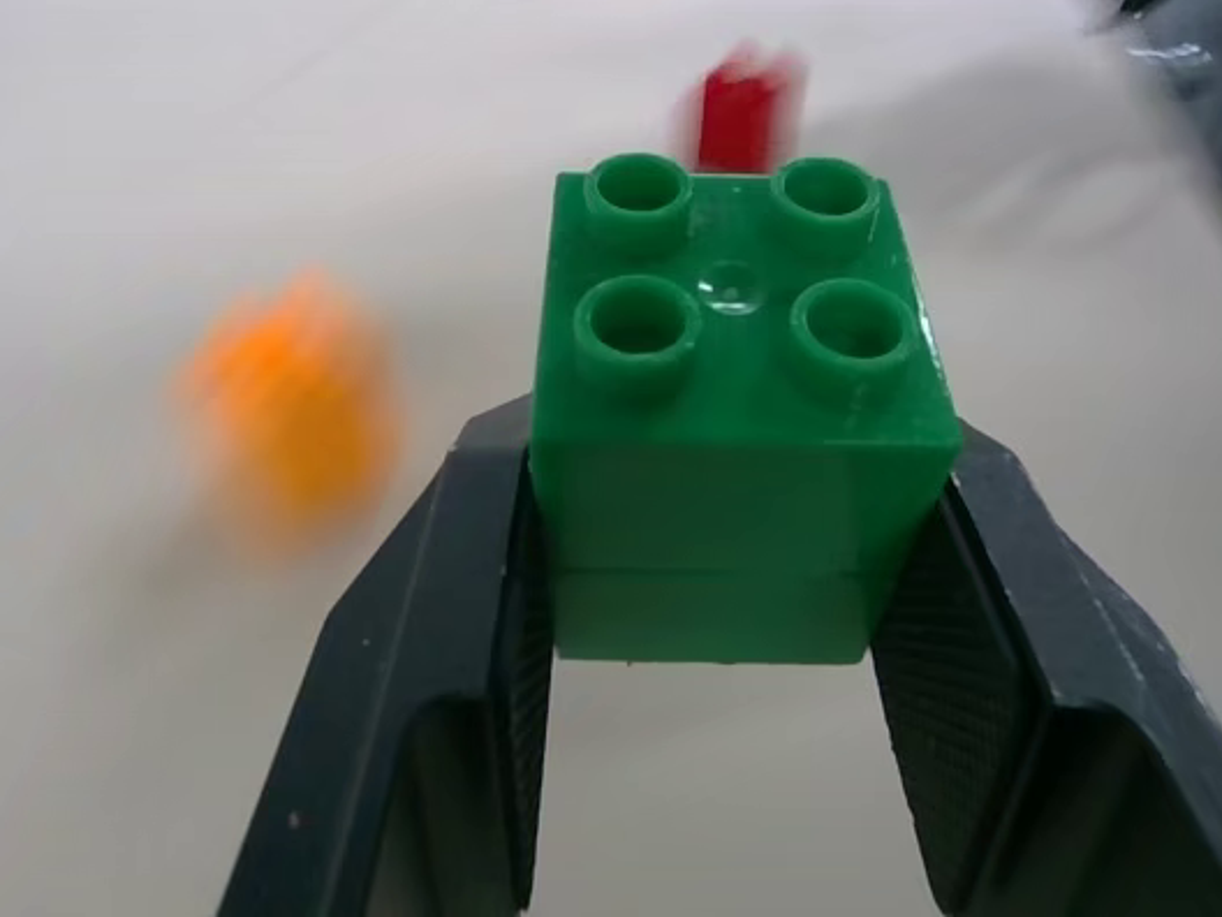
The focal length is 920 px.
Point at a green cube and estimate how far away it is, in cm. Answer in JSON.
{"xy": [744, 431], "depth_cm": 6.9}
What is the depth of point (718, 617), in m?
0.086
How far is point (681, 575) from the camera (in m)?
0.081
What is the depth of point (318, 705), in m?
0.060
